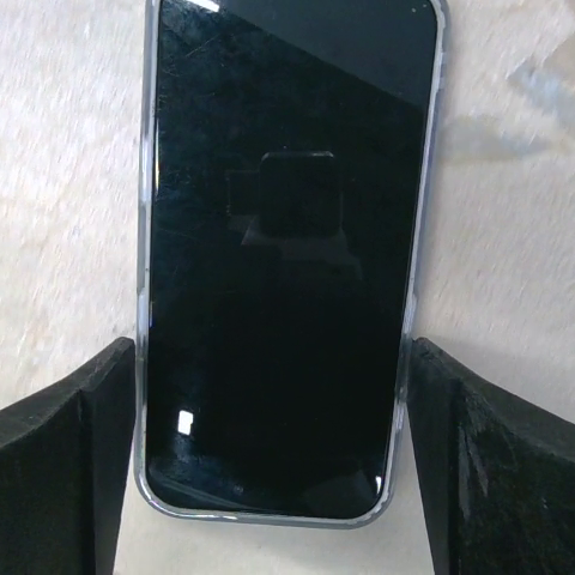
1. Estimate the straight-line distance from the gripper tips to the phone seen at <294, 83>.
7.2 centimetres
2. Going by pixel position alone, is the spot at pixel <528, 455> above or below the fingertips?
below
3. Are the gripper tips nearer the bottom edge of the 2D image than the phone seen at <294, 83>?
yes
